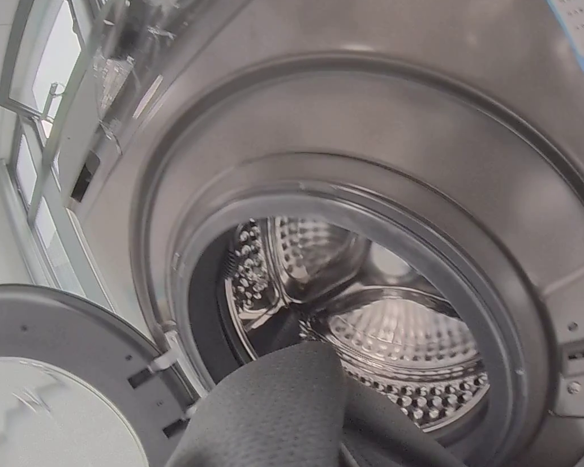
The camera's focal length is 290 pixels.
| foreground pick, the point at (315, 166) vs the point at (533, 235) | the point at (533, 235) |
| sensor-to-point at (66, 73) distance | 1593 mm |
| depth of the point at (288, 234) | 558 mm |
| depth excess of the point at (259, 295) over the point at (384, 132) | 426 mm |
